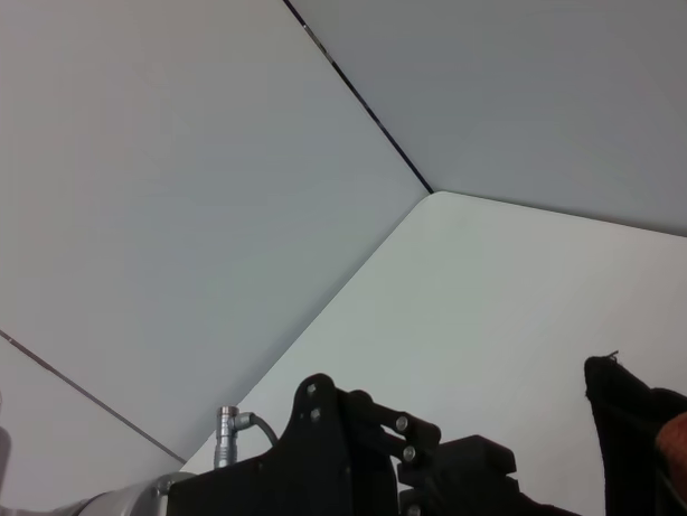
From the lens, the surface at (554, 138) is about 20.8 inches away.
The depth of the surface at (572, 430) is 17.5 inches.
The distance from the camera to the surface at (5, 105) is 23.0 inches.
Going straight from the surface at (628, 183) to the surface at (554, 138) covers 2.5 inches.
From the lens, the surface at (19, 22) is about 22.7 inches away.
